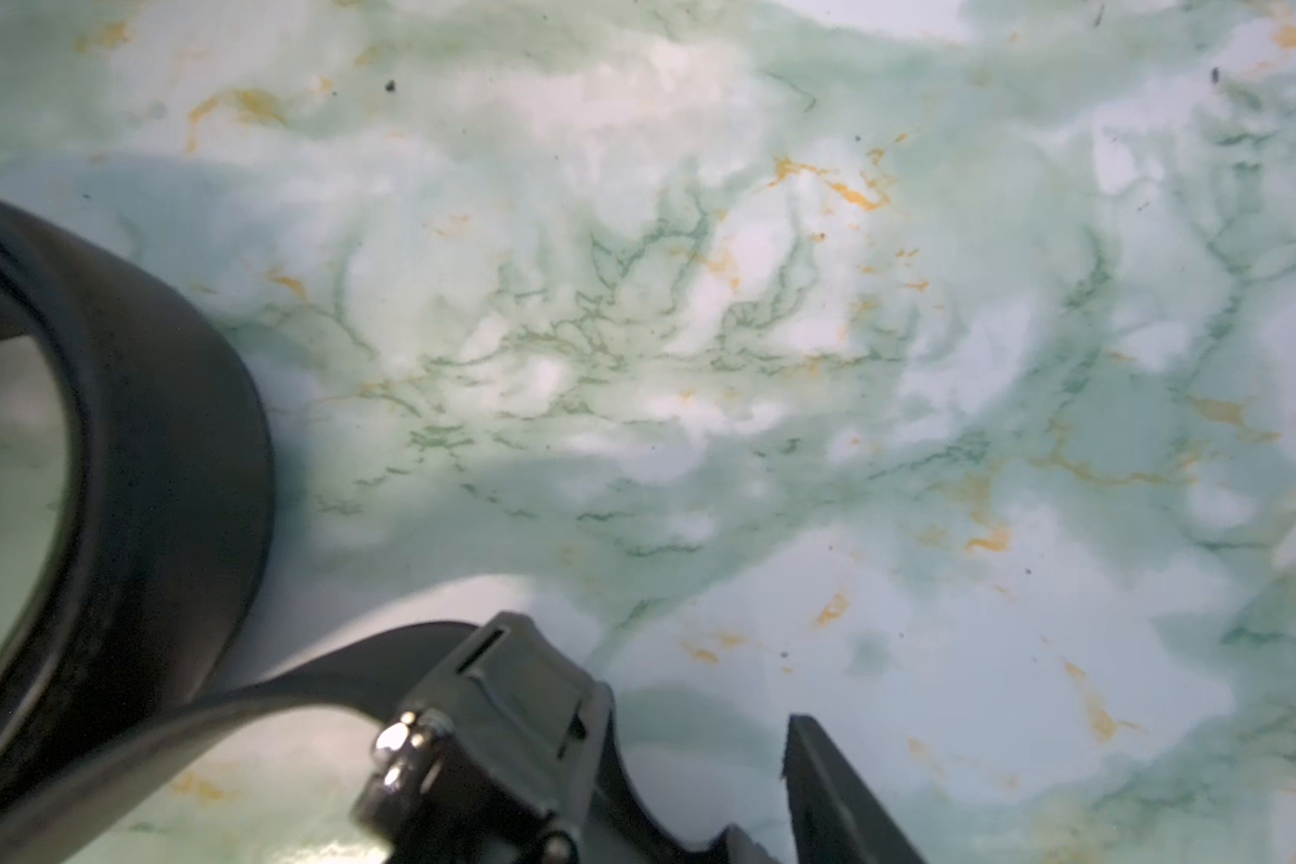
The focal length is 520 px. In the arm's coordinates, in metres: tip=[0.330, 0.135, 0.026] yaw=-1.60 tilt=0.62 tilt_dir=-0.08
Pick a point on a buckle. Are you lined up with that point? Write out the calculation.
Buckle: at (501, 707)
Spot straight below the gripper: (636, 721)
Gap right in the image ≈ -0.019 m
Gap up in the image ≈ 0.014 m
Image right, in the arm's axes = (cos(yaw), sin(yaw)) = (cos(-1.60), sin(-1.60)) = (-0.029, -1.000)
Image up, in the arm's axes = (-sin(yaw), cos(yaw)) = (1.000, -0.029)
Move = gap right × image right + gap up × image up = -0.019 × (-0.029, -1.000) + 0.014 × (1.000, -0.029) = (0.015, 0.019) m
Goal = tip + move = (0.330, 0.135) + (0.015, 0.019) = (0.345, 0.154) m
Distance to move = √(0.015² + 0.019²) = 0.024 m
Lined up (within 0.02 m)? 0.024 ≥ 0.02, so no
